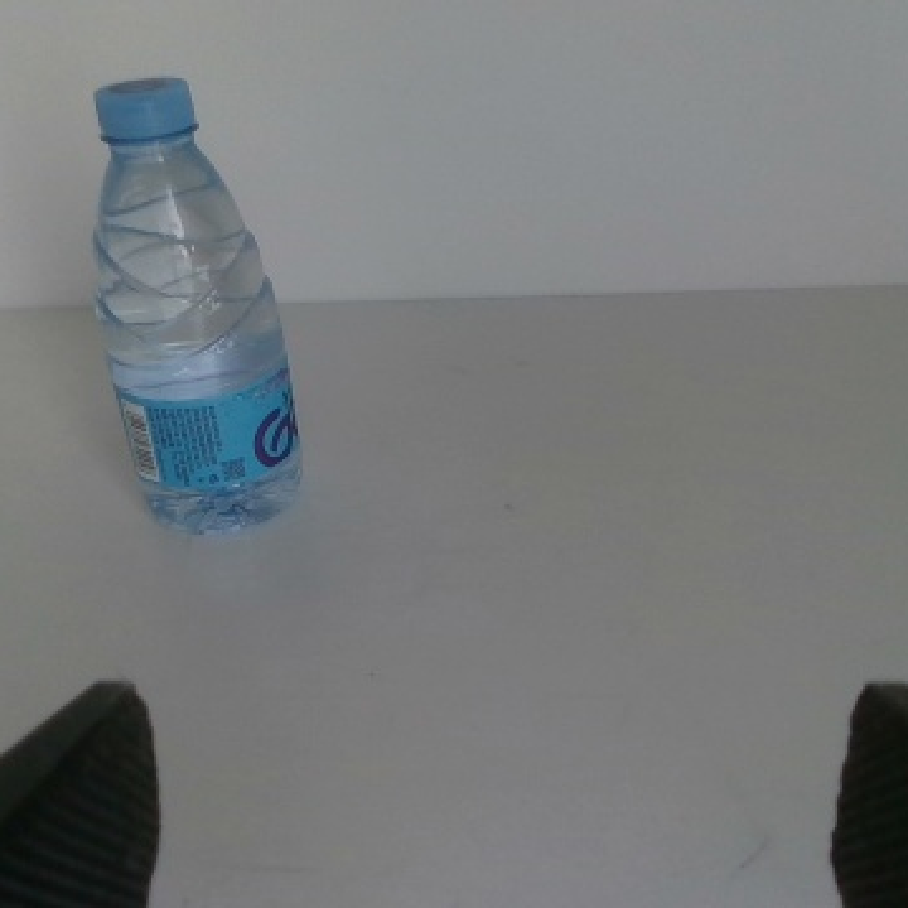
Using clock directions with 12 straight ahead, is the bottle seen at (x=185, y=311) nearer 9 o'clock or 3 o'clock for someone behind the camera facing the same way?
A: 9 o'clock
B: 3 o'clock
A
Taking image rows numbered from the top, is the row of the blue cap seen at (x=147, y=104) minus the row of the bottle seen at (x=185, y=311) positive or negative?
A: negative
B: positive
A
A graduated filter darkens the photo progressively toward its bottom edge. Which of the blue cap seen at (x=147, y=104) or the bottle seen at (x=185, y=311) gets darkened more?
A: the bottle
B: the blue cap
A
